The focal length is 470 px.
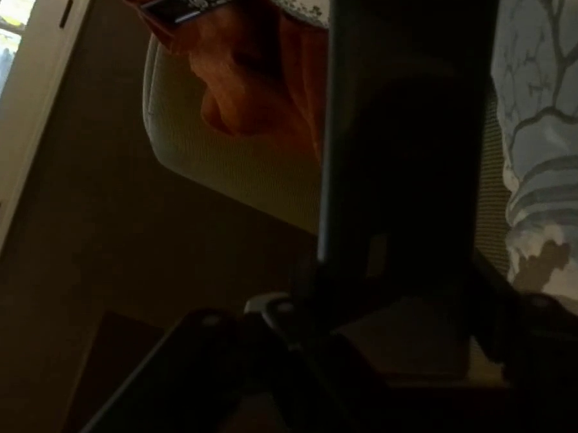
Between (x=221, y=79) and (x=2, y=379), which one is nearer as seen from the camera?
(x=221, y=79)

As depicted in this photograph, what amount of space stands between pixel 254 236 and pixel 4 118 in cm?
107.7

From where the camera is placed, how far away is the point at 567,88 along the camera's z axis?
0.167m

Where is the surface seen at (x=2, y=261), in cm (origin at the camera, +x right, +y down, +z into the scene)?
(-107.4, 17.0, 180.5)

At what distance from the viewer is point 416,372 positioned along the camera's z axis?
0.149 meters

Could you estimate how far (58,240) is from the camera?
1796mm

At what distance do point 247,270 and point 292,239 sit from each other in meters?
0.196

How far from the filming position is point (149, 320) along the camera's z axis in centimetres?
175.0

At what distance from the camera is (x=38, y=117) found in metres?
1.823

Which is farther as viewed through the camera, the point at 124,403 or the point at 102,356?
the point at 102,356

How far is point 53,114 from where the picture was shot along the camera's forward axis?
1794 mm

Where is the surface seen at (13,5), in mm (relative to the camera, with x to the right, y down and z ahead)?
(-1151, -883, 2021)

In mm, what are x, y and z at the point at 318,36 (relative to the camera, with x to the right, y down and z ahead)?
(40, -245, 644)

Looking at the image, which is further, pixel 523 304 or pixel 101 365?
pixel 101 365

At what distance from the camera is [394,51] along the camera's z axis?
0.130m

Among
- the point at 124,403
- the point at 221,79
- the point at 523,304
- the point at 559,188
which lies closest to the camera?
the point at 124,403

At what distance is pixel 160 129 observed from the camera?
3.404ft

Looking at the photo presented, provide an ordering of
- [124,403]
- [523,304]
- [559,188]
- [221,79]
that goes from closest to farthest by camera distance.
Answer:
[124,403], [523,304], [559,188], [221,79]

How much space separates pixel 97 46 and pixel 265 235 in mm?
912

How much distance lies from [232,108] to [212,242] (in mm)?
976

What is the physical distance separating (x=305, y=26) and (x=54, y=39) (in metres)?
1.555

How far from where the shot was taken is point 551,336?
99mm

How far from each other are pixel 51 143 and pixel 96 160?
0.186 m
